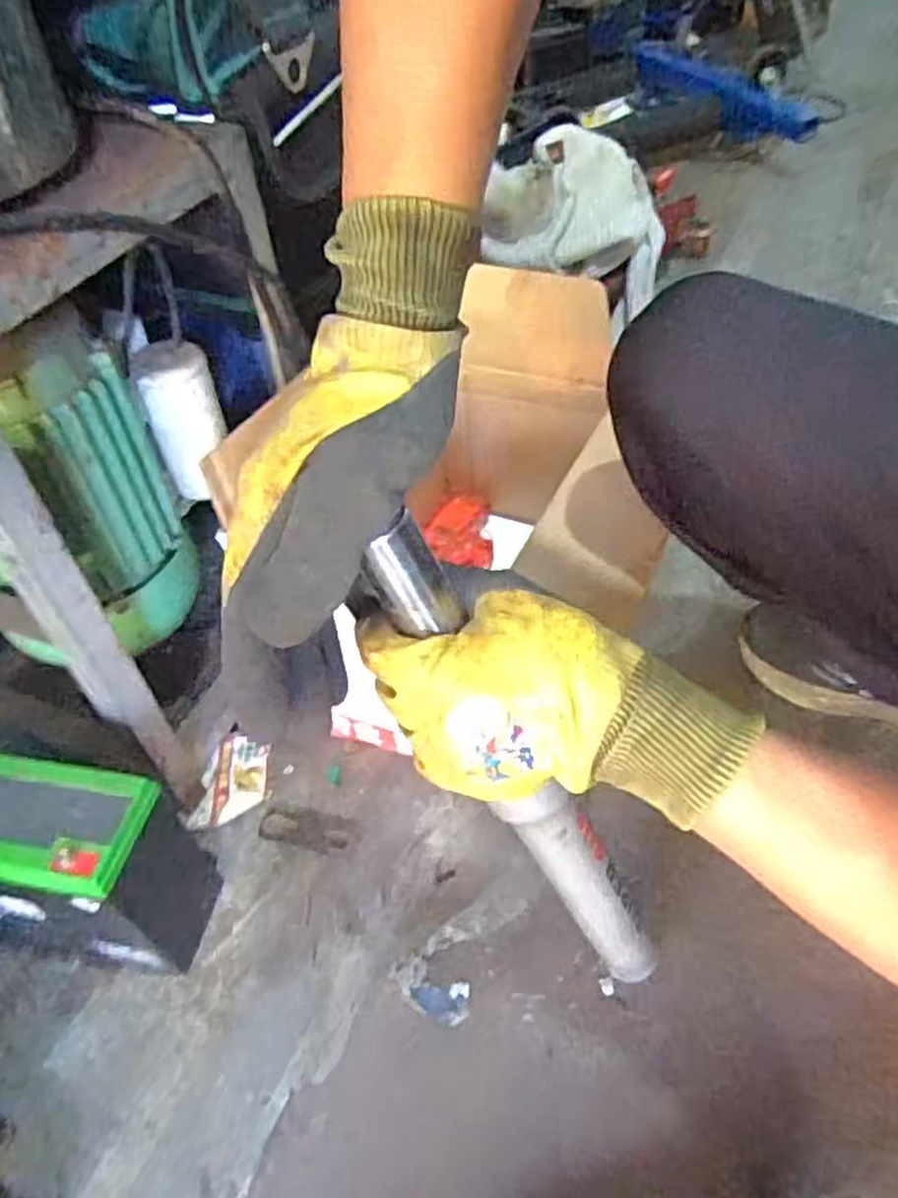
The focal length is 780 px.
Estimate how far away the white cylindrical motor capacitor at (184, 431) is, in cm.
61.8
